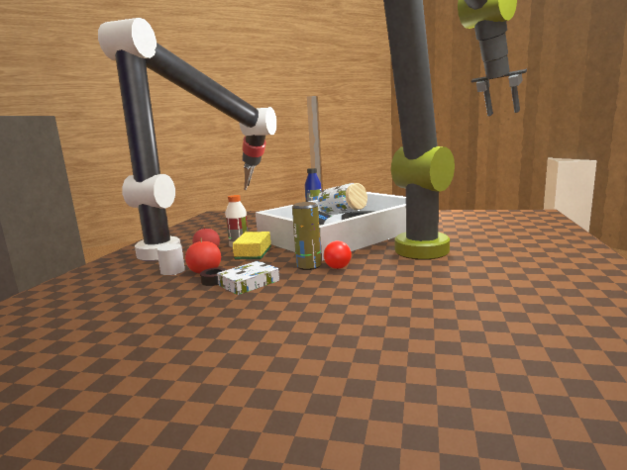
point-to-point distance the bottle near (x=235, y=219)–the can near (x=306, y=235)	27.2 cm
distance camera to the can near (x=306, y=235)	85.2 cm
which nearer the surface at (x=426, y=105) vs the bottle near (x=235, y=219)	the surface at (x=426, y=105)
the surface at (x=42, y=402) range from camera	49.8 cm
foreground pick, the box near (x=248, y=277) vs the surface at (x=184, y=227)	the box near (x=248, y=277)
